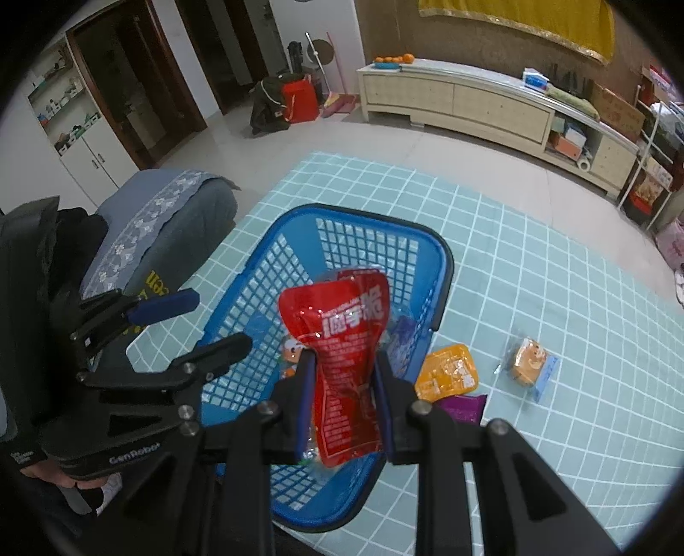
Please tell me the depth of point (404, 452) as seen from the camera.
6.3cm.
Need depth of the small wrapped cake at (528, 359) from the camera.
23.3cm.
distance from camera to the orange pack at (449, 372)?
26.2cm.
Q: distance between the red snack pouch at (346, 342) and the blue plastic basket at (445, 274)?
11.5cm.
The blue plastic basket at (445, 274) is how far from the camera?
19.5cm.
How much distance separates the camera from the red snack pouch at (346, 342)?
11.8cm.
